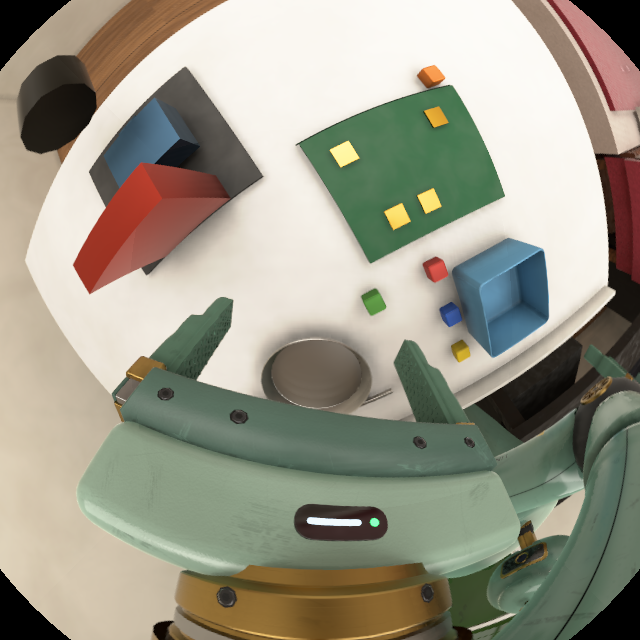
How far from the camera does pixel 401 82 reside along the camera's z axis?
0.202 meters

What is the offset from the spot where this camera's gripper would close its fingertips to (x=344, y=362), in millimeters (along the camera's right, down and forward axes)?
(40, 60, 236)

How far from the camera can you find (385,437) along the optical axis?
0.198 ft

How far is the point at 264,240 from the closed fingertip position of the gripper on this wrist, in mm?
207

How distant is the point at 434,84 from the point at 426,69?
0.082ft

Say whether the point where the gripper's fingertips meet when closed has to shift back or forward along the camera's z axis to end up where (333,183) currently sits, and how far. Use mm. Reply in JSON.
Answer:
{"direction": "forward", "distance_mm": 112}

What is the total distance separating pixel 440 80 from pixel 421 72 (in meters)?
0.027

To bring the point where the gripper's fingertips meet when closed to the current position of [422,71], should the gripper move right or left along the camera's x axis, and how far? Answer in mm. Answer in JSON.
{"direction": "right", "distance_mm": 133}

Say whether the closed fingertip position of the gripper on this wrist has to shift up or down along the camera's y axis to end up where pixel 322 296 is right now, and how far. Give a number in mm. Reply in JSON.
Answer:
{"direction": "up", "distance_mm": 42}

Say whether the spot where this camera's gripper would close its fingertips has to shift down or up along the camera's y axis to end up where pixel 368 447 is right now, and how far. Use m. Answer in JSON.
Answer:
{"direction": "down", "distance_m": 0.024}

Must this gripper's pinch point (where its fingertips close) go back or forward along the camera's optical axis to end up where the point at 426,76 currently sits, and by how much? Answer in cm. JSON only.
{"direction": "forward", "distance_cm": 2.7}

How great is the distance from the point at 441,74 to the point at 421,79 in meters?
0.030

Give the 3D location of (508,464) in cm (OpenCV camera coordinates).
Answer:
(18.5, 14.2, 15.9)

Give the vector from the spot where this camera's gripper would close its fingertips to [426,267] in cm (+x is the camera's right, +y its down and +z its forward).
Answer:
(14.5, -7.9, 15.1)

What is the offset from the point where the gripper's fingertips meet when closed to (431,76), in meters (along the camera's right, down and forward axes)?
(0.143, -0.319, 0.023)

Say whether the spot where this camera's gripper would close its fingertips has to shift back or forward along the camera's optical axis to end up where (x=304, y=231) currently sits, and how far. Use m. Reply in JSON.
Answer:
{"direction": "forward", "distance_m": 0.151}

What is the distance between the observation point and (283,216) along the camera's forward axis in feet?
0.966

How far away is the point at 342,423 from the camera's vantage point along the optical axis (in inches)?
2.44

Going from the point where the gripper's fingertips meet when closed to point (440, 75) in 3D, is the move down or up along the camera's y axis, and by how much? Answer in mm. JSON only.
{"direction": "up", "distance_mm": 325}

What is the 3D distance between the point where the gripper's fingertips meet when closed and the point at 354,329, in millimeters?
221
